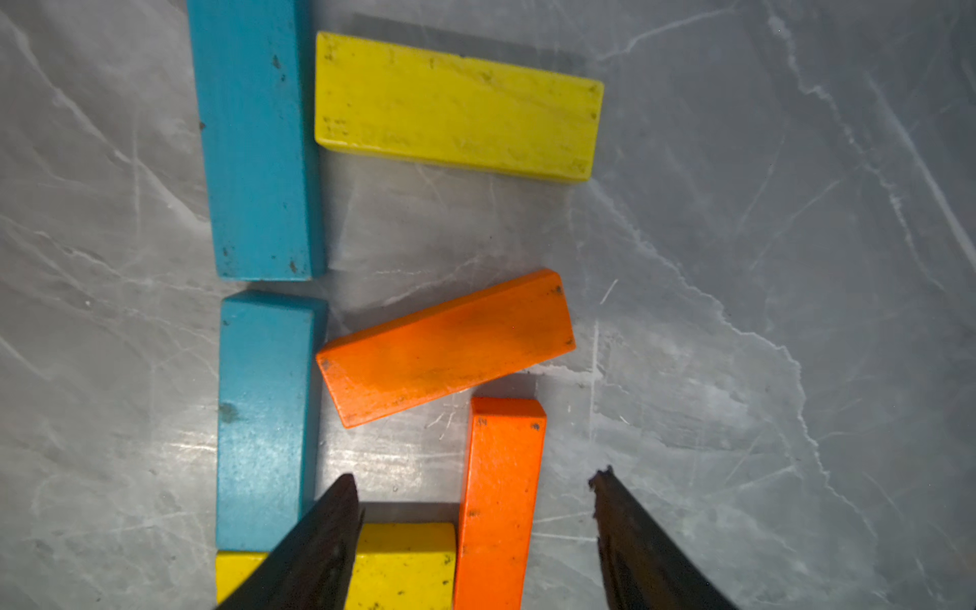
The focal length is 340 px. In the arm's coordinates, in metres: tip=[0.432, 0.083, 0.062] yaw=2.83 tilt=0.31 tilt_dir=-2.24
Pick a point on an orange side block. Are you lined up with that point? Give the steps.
Orange side block: pixel (502, 502)
Going straight down, the gripper lands at: (469, 421)
Gap right in the image ≈ 0.014 m
Gap up in the image ≈ -0.034 m
Image right, in the arm's axes = (cos(yaw), sin(yaw)) = (cos(2.83), sin(2.83)) = (-0.952, 0.307)
Image up, in the arm's axes = (-sin(yaw), cos(yaw)) = (-0.307, -0.952)
Move = gap right × image right + gap up × image up = 0.014 × (-0.952, 0.307) + (-0.034) × (-0.307, -0.952) = (-0.003, 0.037) m
Target = tip + move = (0.432, 0.083) + (-0.003, 0.037) = (0.429, 0.120) m
Distance to move = √((-0.003)² + 0.037²) = 0.037 m
Lined up (within 0.02 m)? 0.037 ≥ 0.02, so no
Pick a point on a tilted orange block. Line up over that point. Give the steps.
Tilted orange block: pixel (449, 348)
Going straight down, the gripper lands at: (469, 421)
Gap right in the image ≈ -0.008 m
Gap up in the image ≈ 0.028 m
Image right, in the arm's axes = (cos(yaw), sin(yaw)) = (cos(2.83), sin(2.83)) = (-0.952, 0.307)
Image up, in the arm's axes = (-sin(yaw), cos(yaw)) = (-0.307, -0.952)
Move = gap right × image right + gap up × image up = -0.008 × (-0.952, 0.307) + 0.028 × (-0.307, -0.952) = (-0.001, -0.029) m
Target = tip + move = (0.432, 0.083) + (-0.001, -0.029) = (0.431, 0.054) m
Distance to move = √((-0.001)² + (-0.029)²) = 0.029 m
Lined up before moving (within 0.02 m)? 0.029 ≥ 0.02, so no
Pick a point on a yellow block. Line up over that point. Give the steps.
Yellow block: pixel (454, 105)
Going straight down, the gripper lands at: (469, 421)
Gap right in the image ≈ -0.006 m
Gap up in the image ≈ 0.103 m
Image right, in the arm's axes = (cos(yaw), sin(yaw)) = (cos(2.83), sin(2.83)) = (-0.952, 0.307)
Image up, in the arm's axes = (-sin(yaw), cos(yaw)) = (-0.307, -0.952)
Move = gap right × image right + gap up × image up = -0.006 × (-0.952, 0.307) + 0.103 × (-0.307, -0.952) = (-0.026, -0.100) m
Target = tip + move = (0.432, 0.083) + (-0.026, -0.100) = (0.406, -0.017) m
Distance to move = √((-0.026)² + (-0.100)²) = 0.103 m
Lined up before moving (within 0.02 m)? 0.103 ≥ 0.02, so no
